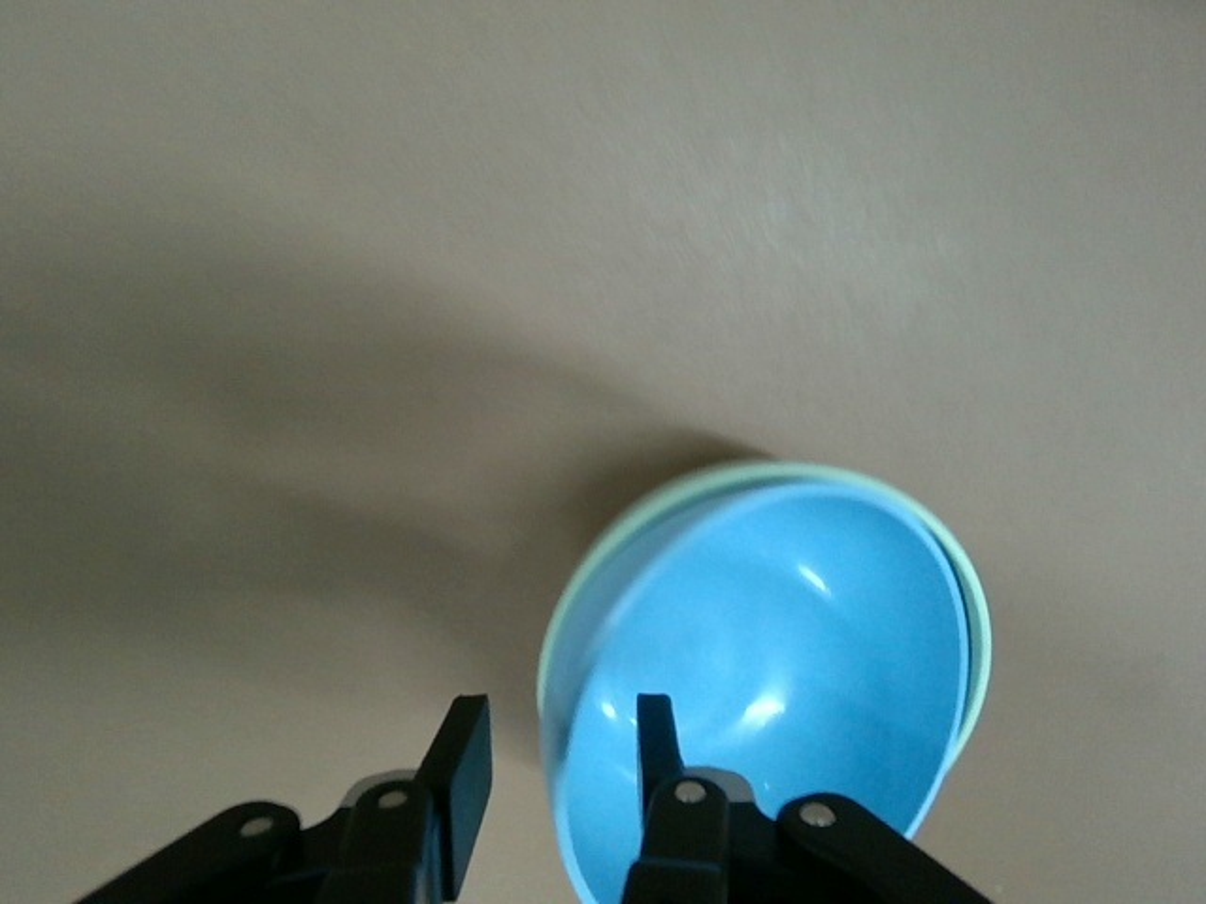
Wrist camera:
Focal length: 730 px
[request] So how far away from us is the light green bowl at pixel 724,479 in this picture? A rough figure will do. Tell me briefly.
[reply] The light green bowl at pixel 724,479 sits about 230mm away.
